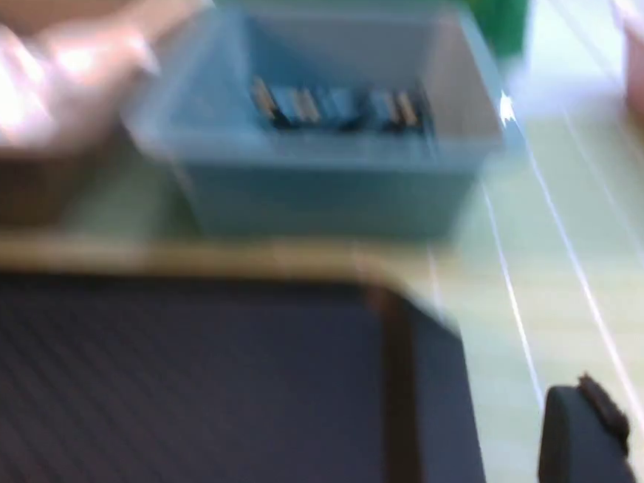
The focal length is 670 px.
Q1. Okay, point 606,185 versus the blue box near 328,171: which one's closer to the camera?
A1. The blue box near 328,171.

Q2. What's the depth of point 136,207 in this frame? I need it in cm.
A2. ~42.6 cm.

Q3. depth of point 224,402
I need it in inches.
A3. ~11.0 in.

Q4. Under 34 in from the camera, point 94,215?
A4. Yes.

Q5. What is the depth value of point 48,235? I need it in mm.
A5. ~410 mm.

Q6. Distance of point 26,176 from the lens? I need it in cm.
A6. ~38.8 cm.

